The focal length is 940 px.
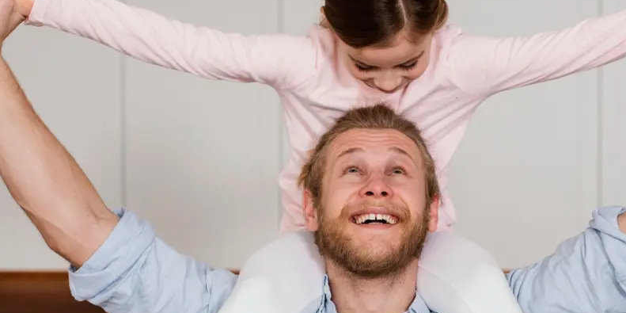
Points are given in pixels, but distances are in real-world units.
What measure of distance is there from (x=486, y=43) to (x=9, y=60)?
177 centimetres

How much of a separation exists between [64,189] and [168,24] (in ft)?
1.17

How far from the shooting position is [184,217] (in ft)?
9.48

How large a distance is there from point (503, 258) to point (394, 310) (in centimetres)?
136

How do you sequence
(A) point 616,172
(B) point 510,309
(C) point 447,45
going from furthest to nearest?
(A) point 616,172
(C) point 447,45
(B) point 510,309

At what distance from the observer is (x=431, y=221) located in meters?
1.66

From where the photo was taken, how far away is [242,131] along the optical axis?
287cm

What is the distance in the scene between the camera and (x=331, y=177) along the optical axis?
1.60m

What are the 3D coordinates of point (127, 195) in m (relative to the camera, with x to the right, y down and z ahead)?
(-0.56, 0.12, 2.90)

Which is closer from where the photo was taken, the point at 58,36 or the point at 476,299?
the point at 476,299

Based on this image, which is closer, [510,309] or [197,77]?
[510,309]

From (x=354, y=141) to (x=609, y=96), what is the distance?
144 centimetres

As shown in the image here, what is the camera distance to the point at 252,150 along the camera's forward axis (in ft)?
9.43

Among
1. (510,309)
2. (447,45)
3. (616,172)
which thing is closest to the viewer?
(510,309)

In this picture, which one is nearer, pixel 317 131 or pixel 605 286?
pixel 605 286

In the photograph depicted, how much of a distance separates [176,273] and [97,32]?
0.41m

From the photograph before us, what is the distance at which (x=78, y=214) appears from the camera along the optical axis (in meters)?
1.40

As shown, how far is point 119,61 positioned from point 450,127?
4.63 ft

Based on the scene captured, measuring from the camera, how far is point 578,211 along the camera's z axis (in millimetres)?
2813

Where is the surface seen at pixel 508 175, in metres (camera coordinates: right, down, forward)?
(0.59, 0.06, 2.83)

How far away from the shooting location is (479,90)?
1.68m

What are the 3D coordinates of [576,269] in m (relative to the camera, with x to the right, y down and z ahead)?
(0.41, 0.18, 1.46)

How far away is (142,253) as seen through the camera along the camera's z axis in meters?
1.45
